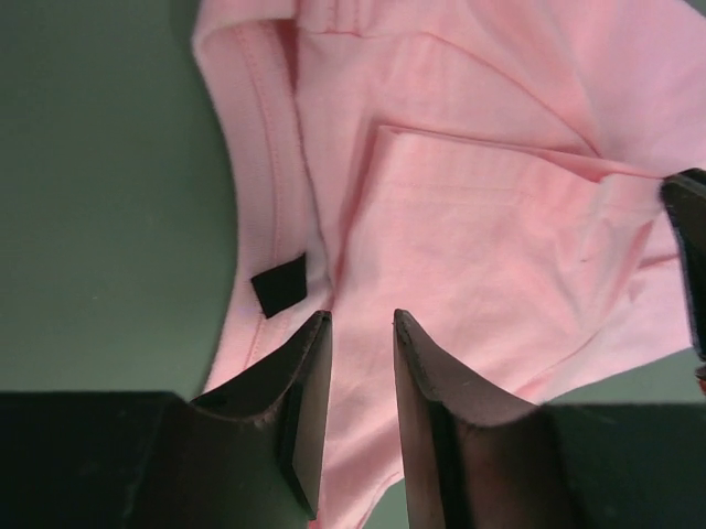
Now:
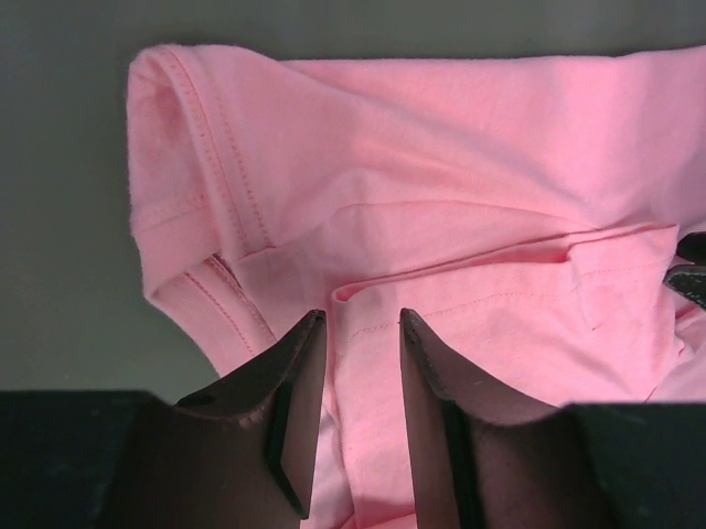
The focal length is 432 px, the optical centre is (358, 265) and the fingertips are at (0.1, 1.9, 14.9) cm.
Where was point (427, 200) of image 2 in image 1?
[491, 64]
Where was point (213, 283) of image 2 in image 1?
[266, 64]
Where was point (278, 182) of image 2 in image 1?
out of view
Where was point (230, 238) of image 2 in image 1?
[319, 4]
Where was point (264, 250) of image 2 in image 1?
[344, 35]
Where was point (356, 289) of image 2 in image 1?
[403, 131]
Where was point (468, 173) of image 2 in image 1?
[534, 52]
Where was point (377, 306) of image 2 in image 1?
[416, 161]
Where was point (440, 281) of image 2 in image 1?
[476, 154]
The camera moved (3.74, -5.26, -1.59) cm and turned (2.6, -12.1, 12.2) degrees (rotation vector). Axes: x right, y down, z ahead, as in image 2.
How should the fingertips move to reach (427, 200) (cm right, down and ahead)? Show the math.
Match in image 1: (491, 64)
Lens distortion: small
Without the rotation = (491, 64) rotated by (-2.6, 12.1, -12.2) degrees = (546, 37)
Disparity in y = 37 - 200 = -163 px
Pixels from centre = 37 - 265 = -228 px
Depth = (focal length * move down - pixels from centre * move ahead) / disparity = (432 * (-5.26) - (-228) * (-1.59)) / (-163) = (-2272.32 - 362.52) / (-163) = -2634.84 / (-163) = 16.2 cm
Right of the camera = (x - centre x) * depth / focal length = (427 - 358) * 16.2 / 432 = 2.6 cm
Down from the camera = (y - centre y) * depth / focal length = (200 - 265) * 16.2 / 432 = -2.4 cm
Offset = (right, down, depth) - fingertips = (2.6, -2.4, 16.2) - (0.1, 1.9, 14.9) = (2.5, -4.3, 1.3) cm
Between the fingers? no
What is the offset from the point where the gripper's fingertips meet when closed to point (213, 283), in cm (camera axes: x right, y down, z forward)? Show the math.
Match in image 1: (266, 64)
Lens distortion: small
Without the rotation = (266, 64) rotated by (-2.6, 12.1, -12.2) degrees = (323, 106)
Disparity in y = 106 - 283 = -177 px
Pixels from centre = 106 - 265 = -159 px
Depth = (focal length * move down - pixels from centre * move ahead) / disparity = (432 * (-5.26) - (-159) * (-1.59)) / (-177) = (-2272.32 - 252.81) / (-177) = -2525.13 / (-177) = 14.3 cm
Right of the camera = (x - centre x) * depth / focal length = (213 - 358) * 14.3 / 432 = -4.8 cm
Down from the camera = (y - centre y) * depth / focal length = (283 - 265) * 14.3 / 432 = 0.6 cm
Offset = (right, down, depth) - fingertips = (-4.8, 0.6, 14.3) - (0.1, 1.9, 14.9) = (-4.9, -1.3, -0.6) cm
Between the fingers? maybe
